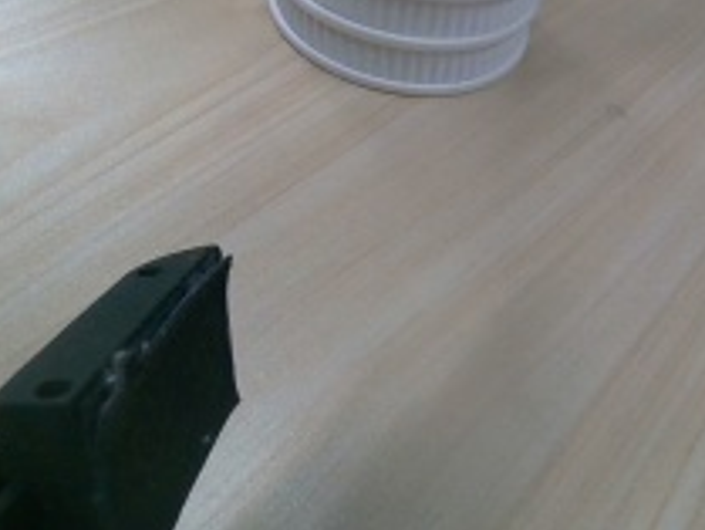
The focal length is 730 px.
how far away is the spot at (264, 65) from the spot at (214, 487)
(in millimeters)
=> Somewhere around 114 mm.
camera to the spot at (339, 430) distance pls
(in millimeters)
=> 140 mm.
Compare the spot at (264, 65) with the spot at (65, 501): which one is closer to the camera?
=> The spot at (65, 501) is the nearer one.
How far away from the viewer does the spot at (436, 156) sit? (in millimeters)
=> It's about 186 mm away.
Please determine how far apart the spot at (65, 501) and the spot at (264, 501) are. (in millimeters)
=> 68 mm or so.
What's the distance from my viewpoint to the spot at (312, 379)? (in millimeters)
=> It's about 145 mm away.
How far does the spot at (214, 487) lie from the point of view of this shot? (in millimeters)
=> Roughly 132 mm.
